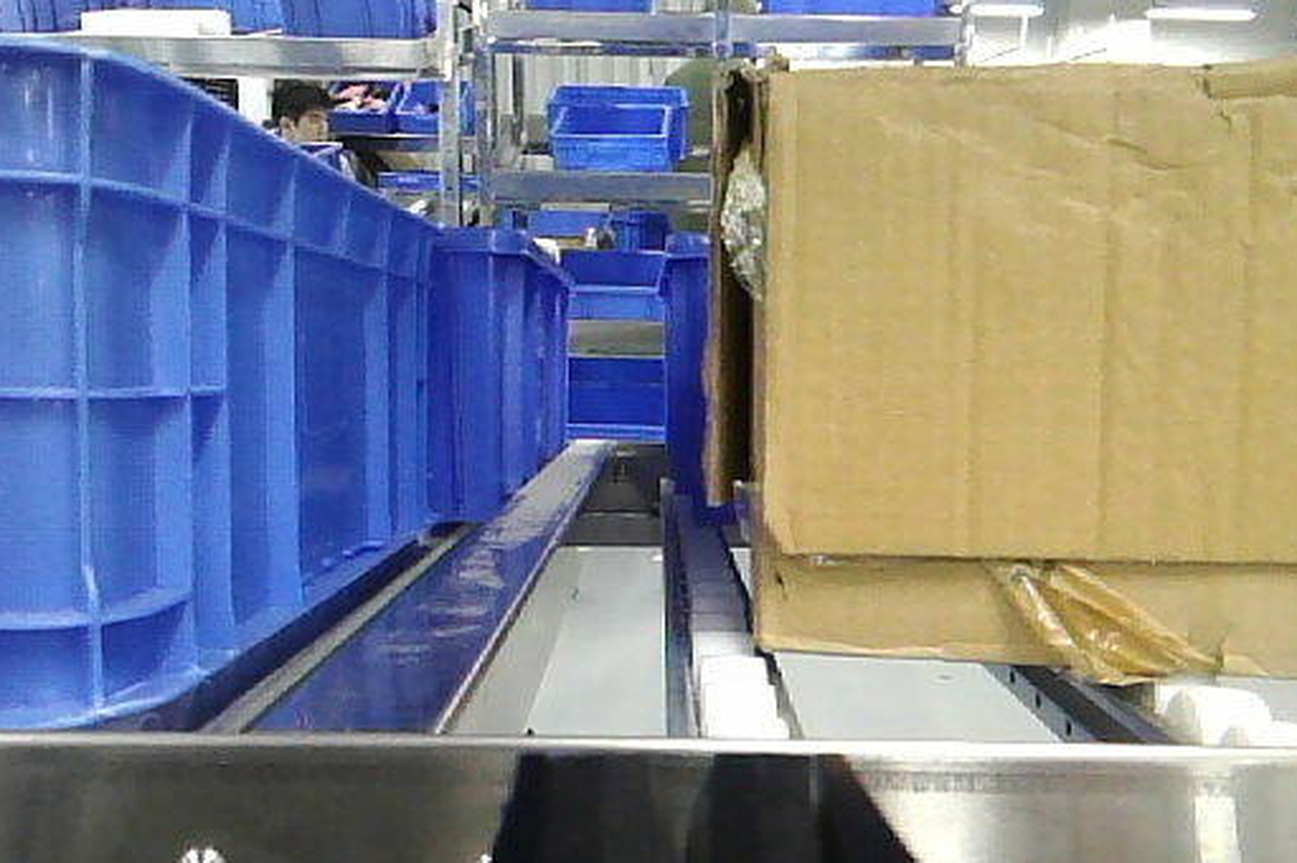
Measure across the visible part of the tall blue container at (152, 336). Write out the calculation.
Actual span ≈ 15.8 cm
Edge pixels: (152, 69), (152, 706)
Span in the image = 706 - 69 = 637 px
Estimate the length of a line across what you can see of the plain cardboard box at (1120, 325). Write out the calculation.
Actual span ≈ 18.8 cm
Edge pixels: (1120, 67), (1120, 676)
Span in the image = 676 - 67 = 609 px
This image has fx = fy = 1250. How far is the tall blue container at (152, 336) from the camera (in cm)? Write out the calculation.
Depth = focal length · actual span / span in the image = 1250 · 15.8 / 637 = 31.0 cm
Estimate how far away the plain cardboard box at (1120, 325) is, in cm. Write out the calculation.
Depth = focal length · actual span / span in the image = 1250 · 18.8 / 609 = 38.6 cm
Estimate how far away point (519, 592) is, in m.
0.519
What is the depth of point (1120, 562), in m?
0.401
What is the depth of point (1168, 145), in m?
0.385
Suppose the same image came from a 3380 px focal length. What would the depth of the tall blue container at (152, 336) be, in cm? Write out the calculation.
Depth = focal length · actual span / span in the image = 3380 · 15.8 / 637 = 83.8 cm
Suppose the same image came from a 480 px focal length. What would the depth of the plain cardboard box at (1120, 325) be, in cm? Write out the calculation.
Depth = focal length · actual span / span in the image = 480 · 18.8 / 609 = 14.8 cm
